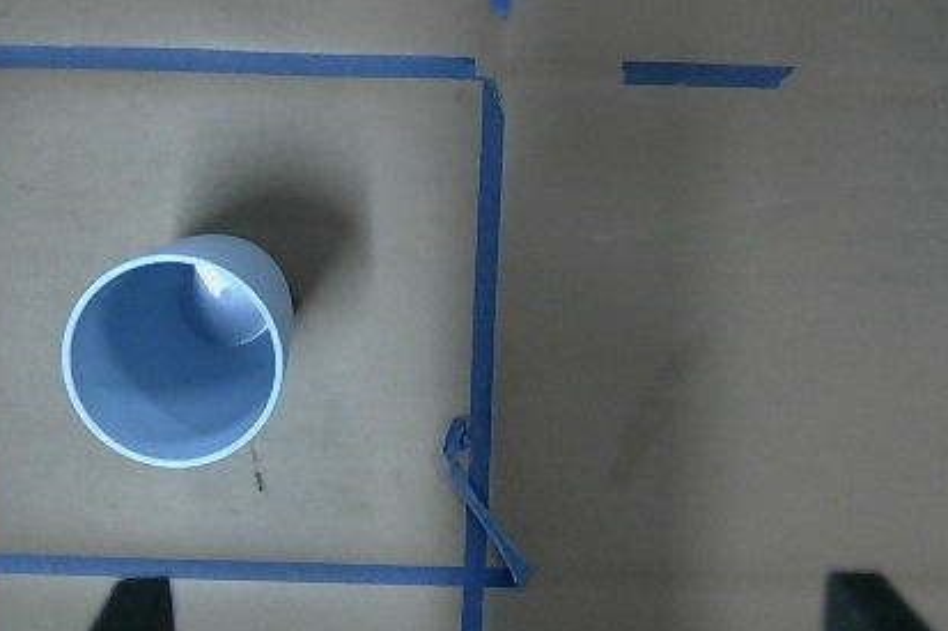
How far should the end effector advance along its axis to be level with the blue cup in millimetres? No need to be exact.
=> That'd be 310 mm.
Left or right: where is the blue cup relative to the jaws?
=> Left, judging by the image.
